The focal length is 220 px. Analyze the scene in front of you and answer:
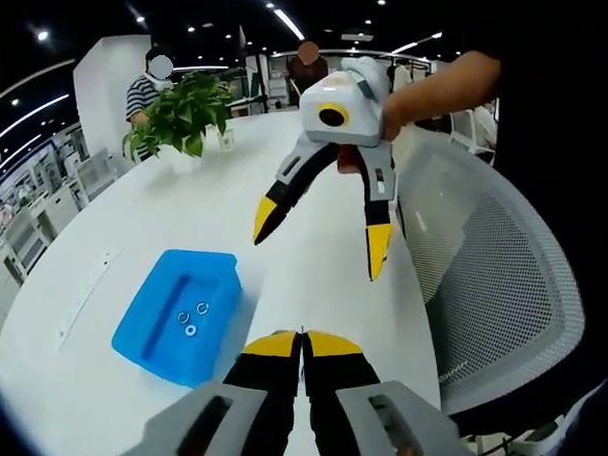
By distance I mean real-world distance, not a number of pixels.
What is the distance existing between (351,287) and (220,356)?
0.600ft

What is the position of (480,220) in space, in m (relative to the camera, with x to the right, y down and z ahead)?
(0.236, -0.011, 0.222)

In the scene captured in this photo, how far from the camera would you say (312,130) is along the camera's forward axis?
0.199 metres

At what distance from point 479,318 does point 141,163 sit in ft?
4.726

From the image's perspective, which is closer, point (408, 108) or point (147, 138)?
point (408, 108)

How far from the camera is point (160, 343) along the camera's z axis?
0.206 meters

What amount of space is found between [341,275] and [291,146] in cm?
60.3

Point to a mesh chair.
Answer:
(493, 264)

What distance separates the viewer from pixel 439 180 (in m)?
0.322

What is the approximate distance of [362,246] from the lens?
1.085 ft

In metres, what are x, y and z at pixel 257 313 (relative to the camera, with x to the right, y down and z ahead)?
(-0.056, 0.104, 0.250)

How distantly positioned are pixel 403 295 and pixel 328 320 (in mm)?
102

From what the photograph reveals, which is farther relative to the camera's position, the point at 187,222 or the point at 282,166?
the point at 187,222

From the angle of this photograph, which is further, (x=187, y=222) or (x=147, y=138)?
(x=147, y=138)

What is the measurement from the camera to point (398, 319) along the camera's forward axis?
226mm

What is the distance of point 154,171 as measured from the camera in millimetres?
768

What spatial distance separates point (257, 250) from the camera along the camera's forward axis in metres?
0.340

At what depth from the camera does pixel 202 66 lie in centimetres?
383.4
